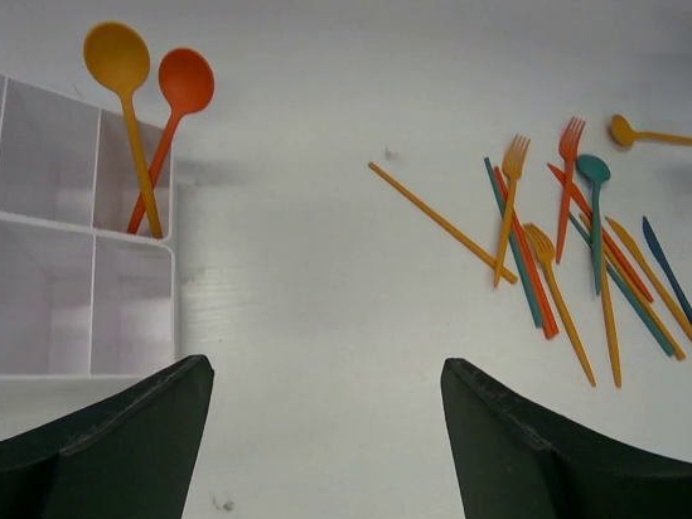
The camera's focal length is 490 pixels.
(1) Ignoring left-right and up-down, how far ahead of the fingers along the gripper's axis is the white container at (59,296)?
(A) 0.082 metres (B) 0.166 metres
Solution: B
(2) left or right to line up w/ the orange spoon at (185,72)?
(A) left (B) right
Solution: A
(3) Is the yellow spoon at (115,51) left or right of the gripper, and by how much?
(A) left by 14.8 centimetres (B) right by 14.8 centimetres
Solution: A
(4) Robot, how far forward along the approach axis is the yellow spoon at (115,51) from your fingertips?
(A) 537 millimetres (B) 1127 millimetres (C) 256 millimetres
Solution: C
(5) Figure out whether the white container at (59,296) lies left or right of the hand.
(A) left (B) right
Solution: A
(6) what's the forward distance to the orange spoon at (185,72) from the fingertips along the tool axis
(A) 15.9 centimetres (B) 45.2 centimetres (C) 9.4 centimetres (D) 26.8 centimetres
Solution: D
